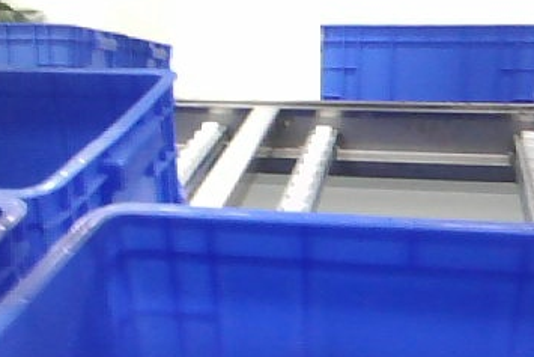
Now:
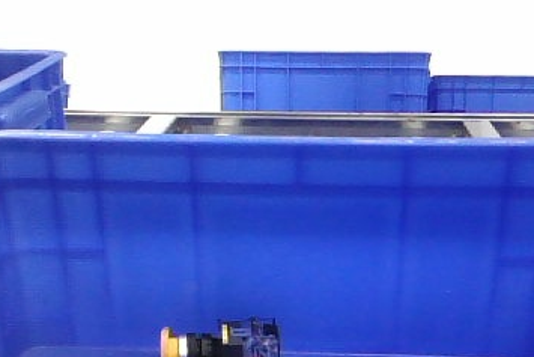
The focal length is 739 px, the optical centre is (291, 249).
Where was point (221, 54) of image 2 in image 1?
[324, 28]
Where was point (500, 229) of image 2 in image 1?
out of view
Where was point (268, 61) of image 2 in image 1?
[372, 34]
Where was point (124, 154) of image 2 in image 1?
[239, 231]
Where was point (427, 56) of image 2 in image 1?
out of view
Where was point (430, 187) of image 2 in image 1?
out of view
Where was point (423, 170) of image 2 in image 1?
out of view
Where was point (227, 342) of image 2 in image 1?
out of view
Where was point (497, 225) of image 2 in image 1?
out of view
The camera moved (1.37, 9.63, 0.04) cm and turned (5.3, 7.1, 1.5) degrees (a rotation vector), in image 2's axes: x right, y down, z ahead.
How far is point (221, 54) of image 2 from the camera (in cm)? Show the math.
Same point in image 1: (324, 28)
Lens distortion: small
Without the rotation = (324, 28) rotated by (-5.3, -7.1, -1.5) degrees = (228, 101)
Shift in y = 101 − 54 = 47 px
Pixels from centre = 101 − 249 = -148 px
Depth = (focal length × move down − pixels from centre × move ahead) ÷ shift = (739 × 9.63 − (-148) × 0.04) ÷ 47 = (7116.57 − (-5.92)) ÷ 47 = 7122.49 ÷ 47 = 151.5 cm
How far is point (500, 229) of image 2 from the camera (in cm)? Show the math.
Same point in image 1: out of view, so can't triangulate
Estimated depth ≈ 49.0 cm
